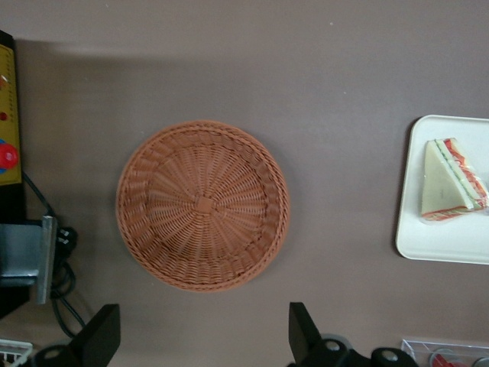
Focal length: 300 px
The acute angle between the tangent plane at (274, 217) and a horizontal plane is 58 deg.
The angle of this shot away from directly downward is 6 deg.
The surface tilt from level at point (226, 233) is 1 deg.
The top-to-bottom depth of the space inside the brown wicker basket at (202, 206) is 1.7 in.
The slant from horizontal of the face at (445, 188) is 87 deg.
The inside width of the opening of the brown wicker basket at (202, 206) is 10.8 in.
